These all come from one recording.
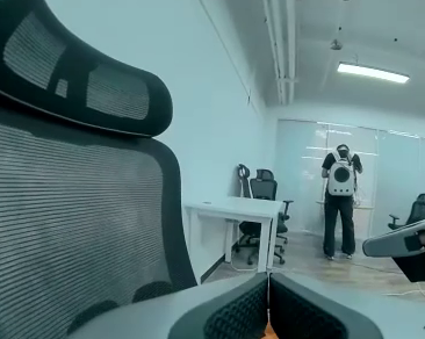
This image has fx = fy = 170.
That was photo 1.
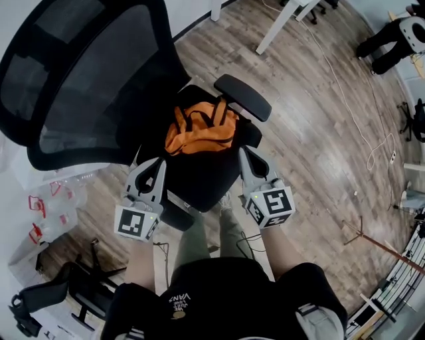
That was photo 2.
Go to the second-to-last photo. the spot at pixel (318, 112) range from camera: 3.35 metres
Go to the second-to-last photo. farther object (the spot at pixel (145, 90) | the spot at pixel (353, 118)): The spot at pixel (353, 118)
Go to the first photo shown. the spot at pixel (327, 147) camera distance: 3.20 metres
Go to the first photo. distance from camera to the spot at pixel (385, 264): 1.42 metres
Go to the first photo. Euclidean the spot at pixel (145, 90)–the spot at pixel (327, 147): 3.83 metres
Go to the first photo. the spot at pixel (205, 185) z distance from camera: 1.50 metres
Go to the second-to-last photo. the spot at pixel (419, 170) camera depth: 2.19 metres
